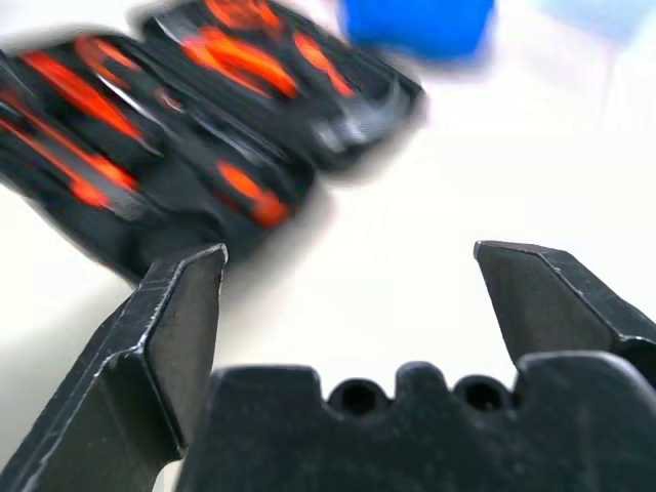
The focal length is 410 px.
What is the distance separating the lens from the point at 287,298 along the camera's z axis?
0.225m

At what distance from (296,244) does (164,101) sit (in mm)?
133

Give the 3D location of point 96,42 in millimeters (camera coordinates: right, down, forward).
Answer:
(-168, -146, 295)

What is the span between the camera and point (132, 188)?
0.229m

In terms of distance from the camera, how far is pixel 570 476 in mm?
45

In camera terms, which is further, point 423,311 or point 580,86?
point 580,86

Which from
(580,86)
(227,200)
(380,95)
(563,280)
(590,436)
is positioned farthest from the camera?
(580,86)

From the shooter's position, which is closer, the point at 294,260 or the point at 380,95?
the point at 294,260

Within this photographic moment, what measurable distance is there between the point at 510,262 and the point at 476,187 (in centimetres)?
22.9

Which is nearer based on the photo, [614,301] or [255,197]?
[614,301]

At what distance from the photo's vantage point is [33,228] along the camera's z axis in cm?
22.4

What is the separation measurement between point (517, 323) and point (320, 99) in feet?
0.790

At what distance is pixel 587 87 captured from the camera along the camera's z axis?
425 mm

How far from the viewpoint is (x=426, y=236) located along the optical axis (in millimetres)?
266

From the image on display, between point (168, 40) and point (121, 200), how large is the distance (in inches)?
5.97

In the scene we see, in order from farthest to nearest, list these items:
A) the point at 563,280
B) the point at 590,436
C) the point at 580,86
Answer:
the point at 580,86 > the point at 563,280 > the point at 590,436

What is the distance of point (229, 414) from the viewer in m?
0.054

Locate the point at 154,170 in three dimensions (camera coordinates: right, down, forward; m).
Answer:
(-0.100, -0.043, 0.237)

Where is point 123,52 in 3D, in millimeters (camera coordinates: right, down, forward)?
(-146, -137, 291)

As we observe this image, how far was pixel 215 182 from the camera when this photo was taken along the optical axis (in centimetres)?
23.5

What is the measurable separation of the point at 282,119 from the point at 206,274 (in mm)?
206

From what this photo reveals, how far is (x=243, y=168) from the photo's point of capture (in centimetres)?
24.9

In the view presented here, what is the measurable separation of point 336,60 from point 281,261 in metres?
0.177
